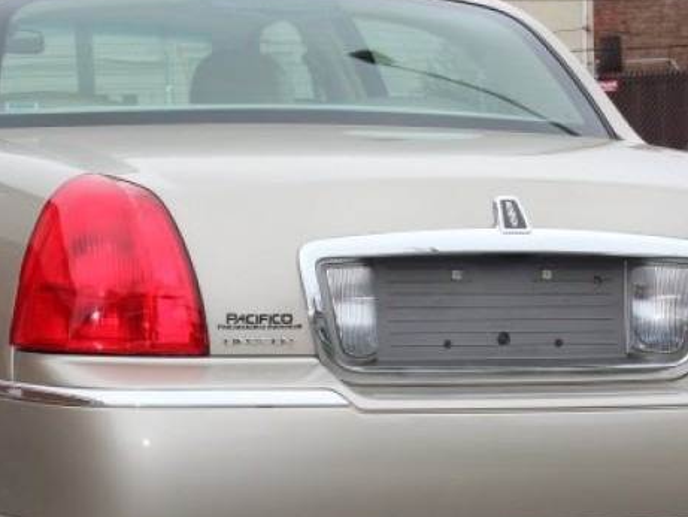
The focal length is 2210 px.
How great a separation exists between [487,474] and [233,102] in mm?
1177

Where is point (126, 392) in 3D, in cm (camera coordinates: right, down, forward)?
(-38, 24, 388)

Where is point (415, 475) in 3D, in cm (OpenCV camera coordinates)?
(13, 39, 398)

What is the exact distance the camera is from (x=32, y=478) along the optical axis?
13.1 feet

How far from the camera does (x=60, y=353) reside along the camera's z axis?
13.0 feet

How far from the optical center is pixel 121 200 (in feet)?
13.2

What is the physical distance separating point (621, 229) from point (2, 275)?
3.85 feet

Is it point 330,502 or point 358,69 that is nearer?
point 330,502

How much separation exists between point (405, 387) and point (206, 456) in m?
0.40

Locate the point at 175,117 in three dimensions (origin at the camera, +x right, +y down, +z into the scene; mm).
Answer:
(-357, -299, 4672)

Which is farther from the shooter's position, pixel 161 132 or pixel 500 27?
pixel 500 27

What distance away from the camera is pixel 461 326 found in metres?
4.10

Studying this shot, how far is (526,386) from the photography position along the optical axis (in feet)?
13.5

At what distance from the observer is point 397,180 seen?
13.7ft

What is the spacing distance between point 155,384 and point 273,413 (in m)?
0.21

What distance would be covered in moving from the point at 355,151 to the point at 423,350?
18.7 inches

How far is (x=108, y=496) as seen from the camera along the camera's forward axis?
3.87m

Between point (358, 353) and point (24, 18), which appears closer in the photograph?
point (358, 353)

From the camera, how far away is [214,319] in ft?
13.0

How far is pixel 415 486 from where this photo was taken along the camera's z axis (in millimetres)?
3983

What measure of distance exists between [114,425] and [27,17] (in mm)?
1399
